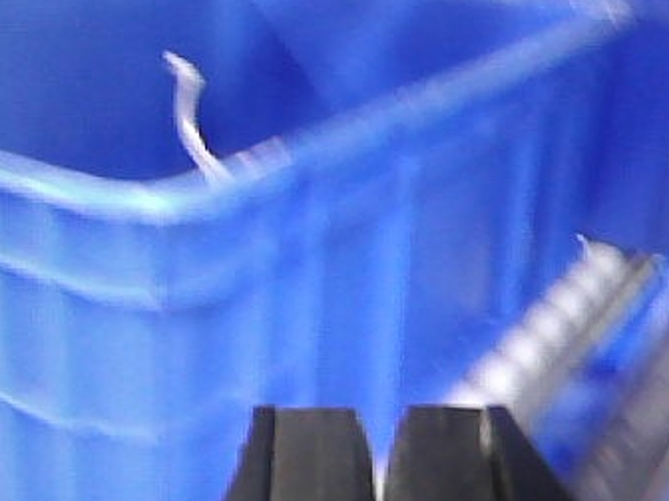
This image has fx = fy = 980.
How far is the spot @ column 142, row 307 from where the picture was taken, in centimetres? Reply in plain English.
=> In camera coordinates, the spot @ column 142, row 307 has a depth of 27.5 cm.
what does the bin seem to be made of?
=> molded plastic
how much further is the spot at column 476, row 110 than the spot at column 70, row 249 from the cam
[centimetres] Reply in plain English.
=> Relative to the camera, the spot at column 476, row 110 is deeper than the spot at column 70, row 249 by 13.7 cm.
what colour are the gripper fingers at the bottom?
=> dark grey or black
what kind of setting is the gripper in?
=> it's right up close to the ribbed wall and rim of a bin.
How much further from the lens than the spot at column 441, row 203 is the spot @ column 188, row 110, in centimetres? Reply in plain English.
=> Seen from the camera, the spot @ column 188, row 110 lies further off than the spot at column 441, row 203 by about 29.7 cm.
